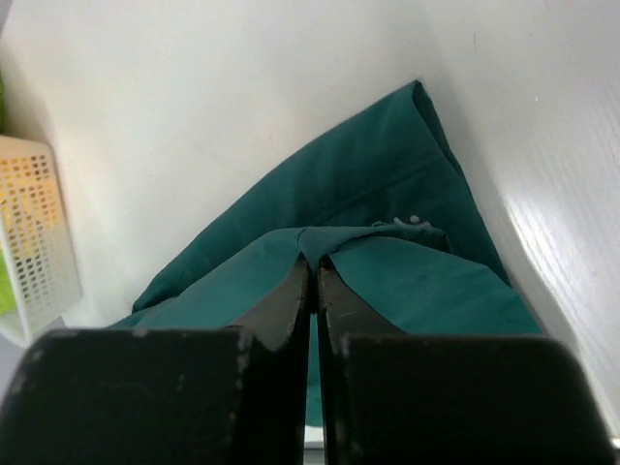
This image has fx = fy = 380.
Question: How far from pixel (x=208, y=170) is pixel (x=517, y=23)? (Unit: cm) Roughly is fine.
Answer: 32 cm

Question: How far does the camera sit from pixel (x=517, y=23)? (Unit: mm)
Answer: 242 mm

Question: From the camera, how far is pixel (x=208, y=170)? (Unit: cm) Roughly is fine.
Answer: 42 cm

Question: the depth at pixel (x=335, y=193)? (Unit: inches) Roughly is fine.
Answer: 12 in

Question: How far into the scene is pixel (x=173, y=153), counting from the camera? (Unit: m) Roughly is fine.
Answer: 0.44 m

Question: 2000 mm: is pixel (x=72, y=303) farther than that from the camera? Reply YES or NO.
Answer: NO

